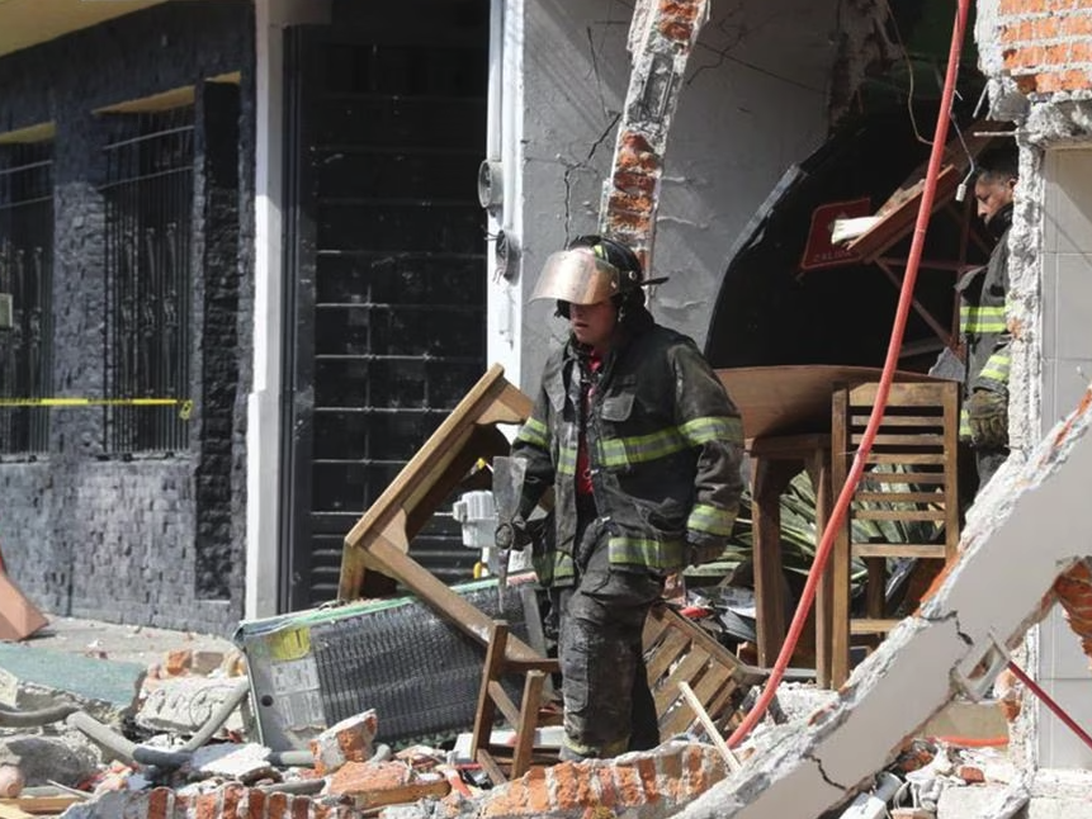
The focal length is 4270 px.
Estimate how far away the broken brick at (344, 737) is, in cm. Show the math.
Edge pixels: (311, 752), (378, 728)
Actual size ≈ 26.5 cm
Size in pixels = √((378 - 311)² + (752 - 728)²) = 71 px
Depth = focal length × actual size / size in pixels = 4270 × 26.5 / 71 = 1593.7 cm
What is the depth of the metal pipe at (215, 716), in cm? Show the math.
Edge pixels: (249, 680), (187, 752)
Actual size ≈ 38.9 cm
Size in pixels = √((249 - 187)² + (752 - 680)²) = 95 px
Depth = focal length × actual size / size in pixels = 4270 × 38.9 / 95 = 1748.5 cm
